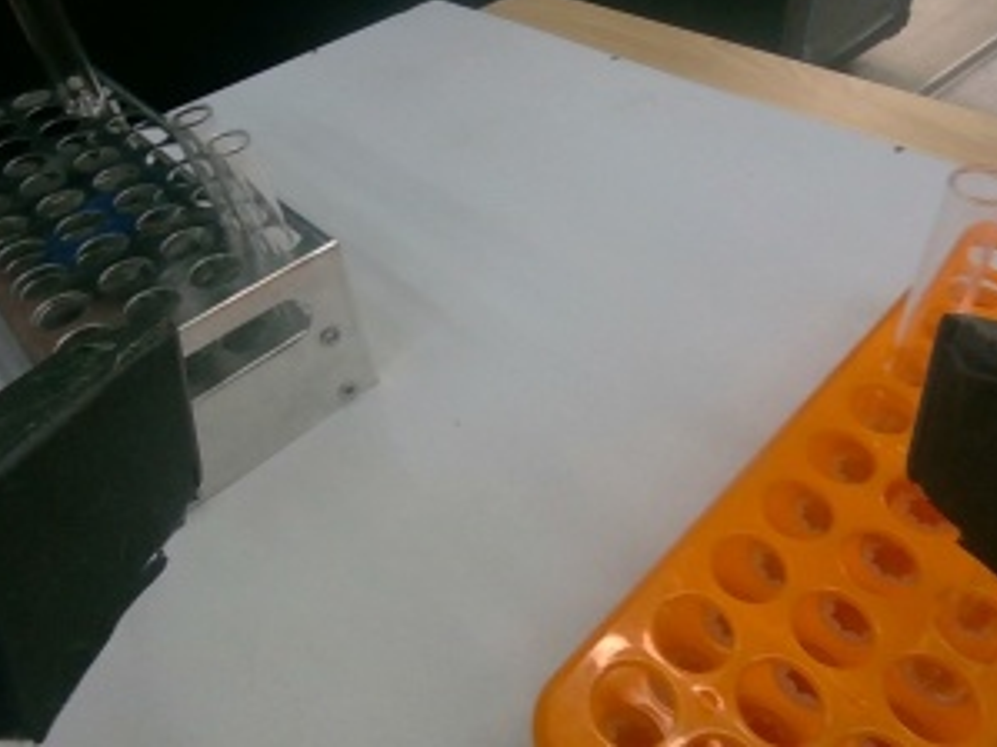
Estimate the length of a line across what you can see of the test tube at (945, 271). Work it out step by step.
Physical size ≈ 1.7 cm
Edges: (921, 262), (983, 287)
Size in pixels = sqrt((983 - 921)^2 + (287 - 262)^2) = 67 px
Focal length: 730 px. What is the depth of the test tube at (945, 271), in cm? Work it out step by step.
Depth = focal length * physical size / size in pixels = 730 * 1.7 / 67 = 18.5 cm
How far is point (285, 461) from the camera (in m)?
0.28
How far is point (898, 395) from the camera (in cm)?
21.1
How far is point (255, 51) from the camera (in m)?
0.77
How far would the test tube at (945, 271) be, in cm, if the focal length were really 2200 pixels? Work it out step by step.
Depth = focal length * physical size / size in pixels = 2200 * 1.7 / 67 = 55.8 cm
